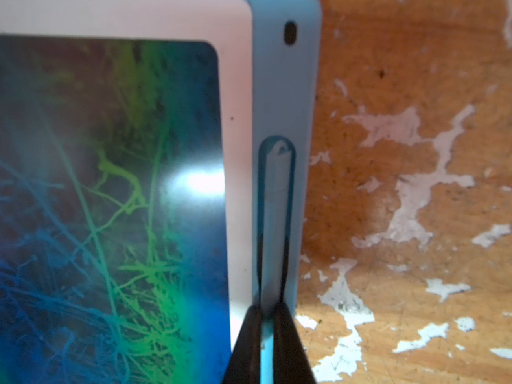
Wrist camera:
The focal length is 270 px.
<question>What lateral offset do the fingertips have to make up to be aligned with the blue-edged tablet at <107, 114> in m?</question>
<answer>0.045 left</answer>
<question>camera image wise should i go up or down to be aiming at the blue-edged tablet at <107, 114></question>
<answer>up</answer>
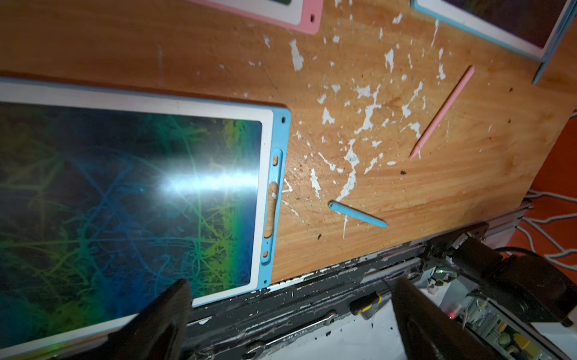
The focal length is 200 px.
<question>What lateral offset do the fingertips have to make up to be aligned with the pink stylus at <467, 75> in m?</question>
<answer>0.207 right</answer>
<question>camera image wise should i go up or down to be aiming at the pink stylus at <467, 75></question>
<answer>up</answer>
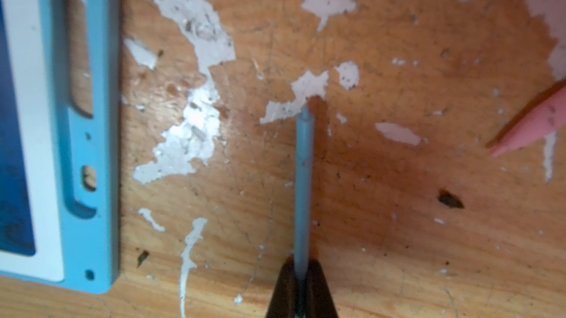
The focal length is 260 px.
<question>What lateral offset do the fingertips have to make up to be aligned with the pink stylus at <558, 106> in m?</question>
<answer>0.070 right</answer>
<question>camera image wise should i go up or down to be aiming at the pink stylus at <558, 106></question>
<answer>up</answer>
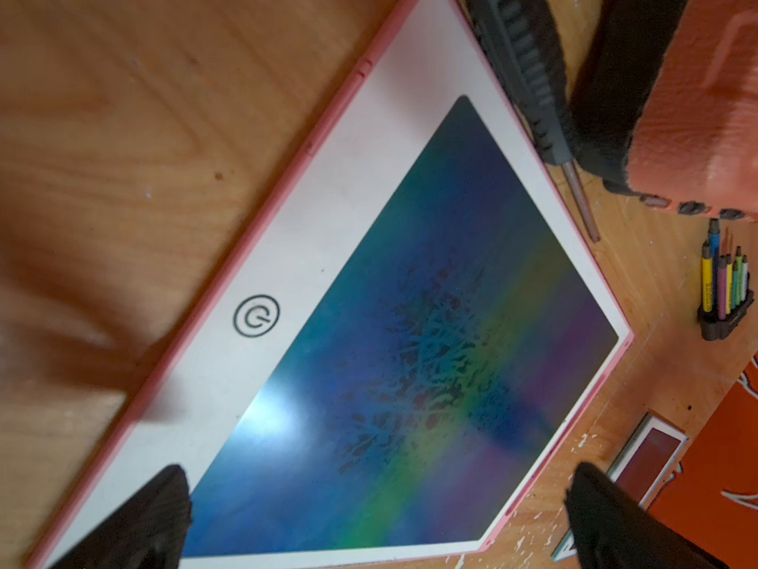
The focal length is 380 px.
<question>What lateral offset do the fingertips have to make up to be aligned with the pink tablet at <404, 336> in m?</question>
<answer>0.010 right</answer>
